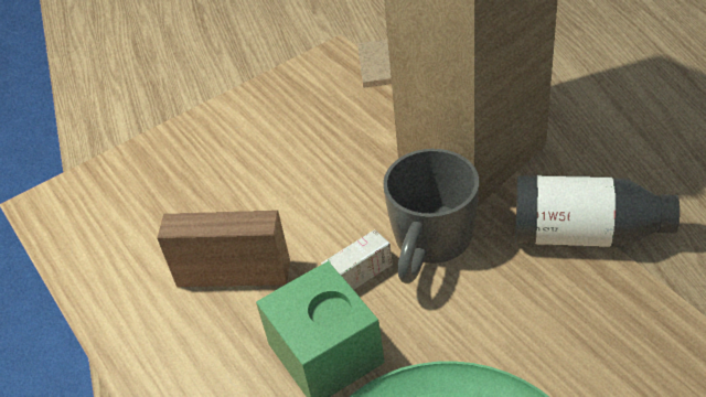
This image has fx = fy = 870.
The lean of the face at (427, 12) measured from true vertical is 0°.
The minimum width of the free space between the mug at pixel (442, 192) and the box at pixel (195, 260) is 8.2cm.
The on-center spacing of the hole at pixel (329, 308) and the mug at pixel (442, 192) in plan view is 13.4cm.
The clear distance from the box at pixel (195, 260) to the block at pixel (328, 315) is 4.0cm.
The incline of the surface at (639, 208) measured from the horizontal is 45°.
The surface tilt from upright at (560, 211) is 46°.
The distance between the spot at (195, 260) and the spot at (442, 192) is 20.9cm.
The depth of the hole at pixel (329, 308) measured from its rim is 0.7cm.
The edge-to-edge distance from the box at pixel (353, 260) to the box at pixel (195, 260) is 3.1cm.
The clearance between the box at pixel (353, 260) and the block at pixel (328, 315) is 0.5cm.
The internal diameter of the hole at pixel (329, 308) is 3.1cm.
